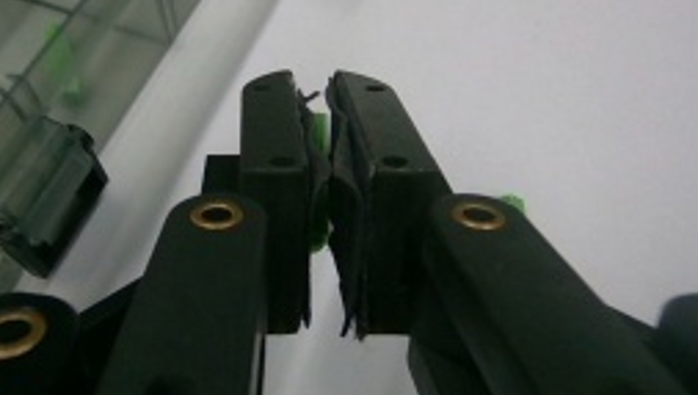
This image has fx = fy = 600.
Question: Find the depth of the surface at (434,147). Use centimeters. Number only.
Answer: 15.0

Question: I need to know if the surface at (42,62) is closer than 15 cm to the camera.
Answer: yes

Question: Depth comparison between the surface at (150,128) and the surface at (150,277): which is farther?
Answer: surface at (150,128)

